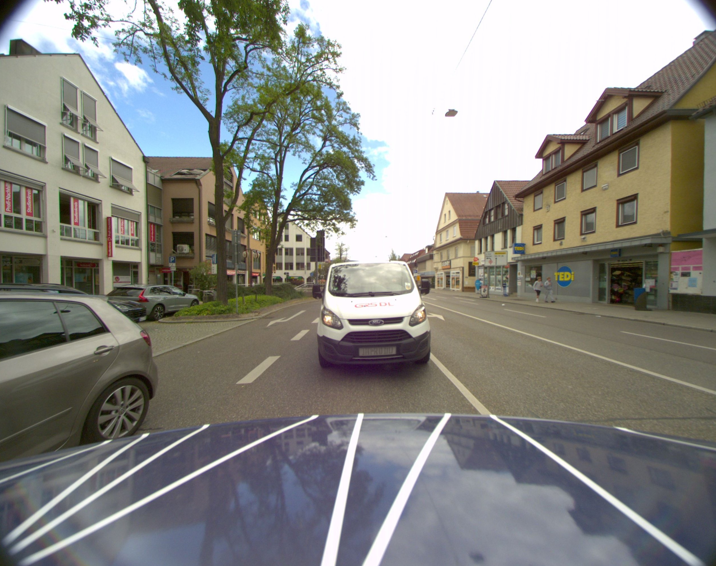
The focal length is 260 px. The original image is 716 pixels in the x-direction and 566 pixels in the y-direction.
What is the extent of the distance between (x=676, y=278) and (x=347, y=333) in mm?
15890

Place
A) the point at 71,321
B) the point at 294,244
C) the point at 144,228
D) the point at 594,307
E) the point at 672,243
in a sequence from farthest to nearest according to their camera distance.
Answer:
the point at 294,244 → the point at 144,228 → the point at 594,307 → the point at 672,243 → the point at 71,321

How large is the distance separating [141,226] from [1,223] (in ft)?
27.1

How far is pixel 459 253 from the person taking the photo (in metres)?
36.0

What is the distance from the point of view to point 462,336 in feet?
23.9

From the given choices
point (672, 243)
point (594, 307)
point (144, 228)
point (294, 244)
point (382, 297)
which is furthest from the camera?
point (294, 244)

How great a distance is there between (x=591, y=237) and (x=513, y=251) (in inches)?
313

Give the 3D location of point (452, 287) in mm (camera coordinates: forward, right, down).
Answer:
(38689, 14266, 726)

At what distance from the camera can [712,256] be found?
32.5 feet

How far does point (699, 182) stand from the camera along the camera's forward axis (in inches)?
445

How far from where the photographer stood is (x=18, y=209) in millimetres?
15132

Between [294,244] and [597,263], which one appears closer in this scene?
[597,263]

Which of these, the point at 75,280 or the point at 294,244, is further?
the point at 294,244

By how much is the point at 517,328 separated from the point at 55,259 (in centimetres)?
2396

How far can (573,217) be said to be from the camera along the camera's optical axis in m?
16.6

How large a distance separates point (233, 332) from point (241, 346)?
2.50m

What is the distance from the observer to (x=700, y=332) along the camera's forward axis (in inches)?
303

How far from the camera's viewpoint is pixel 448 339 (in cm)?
701

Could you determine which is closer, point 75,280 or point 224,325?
point 224,325

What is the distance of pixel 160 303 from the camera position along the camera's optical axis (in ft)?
39.8

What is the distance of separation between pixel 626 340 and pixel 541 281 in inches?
437

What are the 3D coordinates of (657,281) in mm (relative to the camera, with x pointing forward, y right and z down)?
(11749, 13857, -64)

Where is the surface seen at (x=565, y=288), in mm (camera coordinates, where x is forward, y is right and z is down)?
(17047, 13928, 371)
